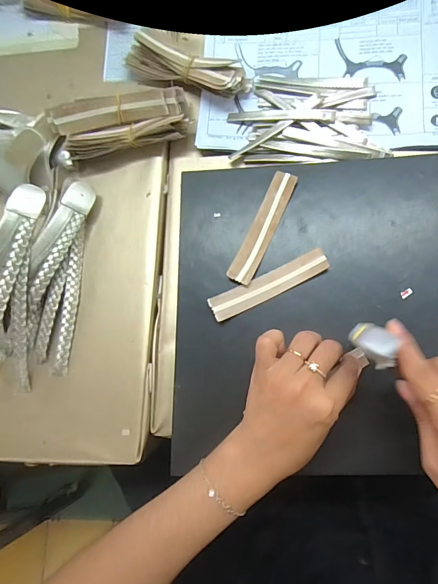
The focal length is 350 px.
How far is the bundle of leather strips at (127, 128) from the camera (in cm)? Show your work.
Edge pixels: (58, 133), (188, 104)
Physical size ~ 14.7 cm
Size in pixels = sqrt((188 - 58)**2 + (133 - 104)**2) = 133 px
Depth = focal length * physical size / size in pixels = 350 * 14.7 / 133 = 38.7 cm
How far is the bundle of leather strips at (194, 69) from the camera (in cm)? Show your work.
Edge pixels: (128, 53), (248, 89)
Physical size ~ 14.3 cm
Size in pixels = sqrt((248 - 128)**2 + (89 - 53)**2) = 125 px
Depth = focal length * physical size / size in pixels = 350 * 14.3 / 125 = 40.0 cm
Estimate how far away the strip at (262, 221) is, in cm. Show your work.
Edge pixels: (289, 174), (236, 282)
Physical size ~ 12.2 cm
Size in pixels = sqrt((289 - 236)**2 + (282 - 174)**2) = 120 px
Depth = focal length * physical size / size in pixels = 350 * 12.2 / 120 = 35.6 cm
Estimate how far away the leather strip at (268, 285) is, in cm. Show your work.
Edge pixels: (212, 312), (326, 258)
Physical size ~ 12.3 cm
Size in pixels = sqrt((326 - 212)**2 + (312 - 258)**2) = 126 px
Depth = focal length * physical size / size in pixels = 350 * 12.3 / 126 = 34.2 cm
